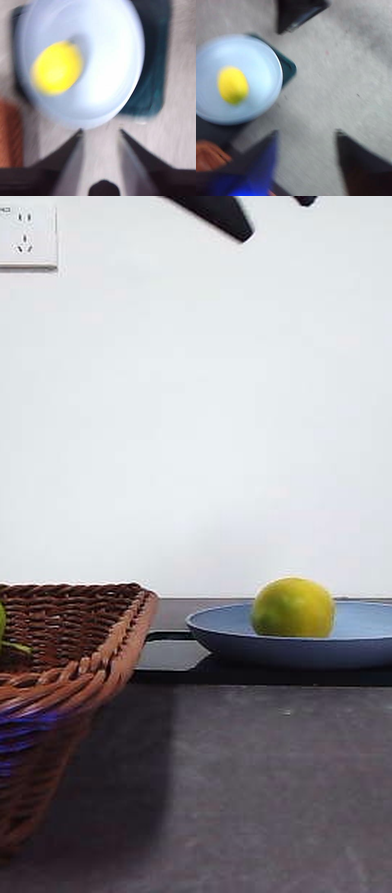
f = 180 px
<question>how much deeper in the frame is the spot at (x=358, y=95) than the spot at (x=286, y=188)
[inches] Return JSON.</question>
<answer>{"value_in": 3.1}</answer>
<question>how much deeper in the frame is the spot at (x=244, y=6) than the spot at (x=294, y=149)
[inches] Return JSON.</question>
<answer>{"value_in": 6.5}</answer>
<question>how much deeper in the frame is the spot at (x=319, y=87) than the spot at (x=361, y=175)
[inches] Return JSON.</question>
<answer>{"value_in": 13.5}</answer>
